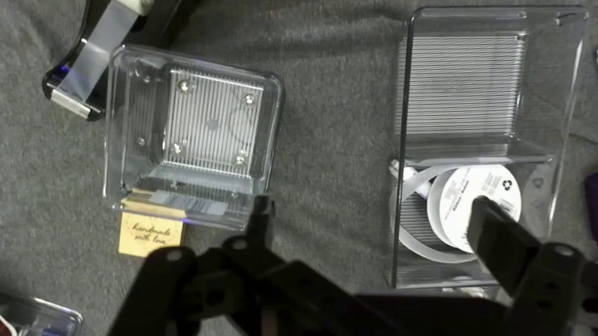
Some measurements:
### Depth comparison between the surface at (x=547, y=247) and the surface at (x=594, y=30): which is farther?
The surface at (x=594, y=30).

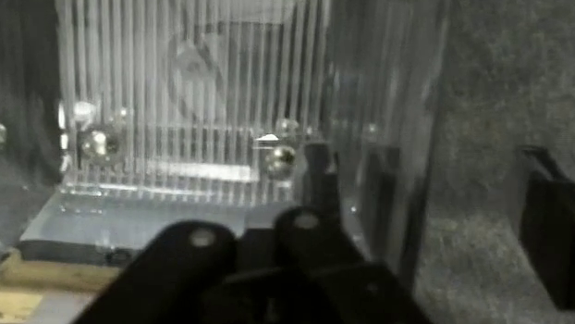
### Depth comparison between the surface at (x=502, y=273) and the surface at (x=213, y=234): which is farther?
The surface at (x=502, y=273).

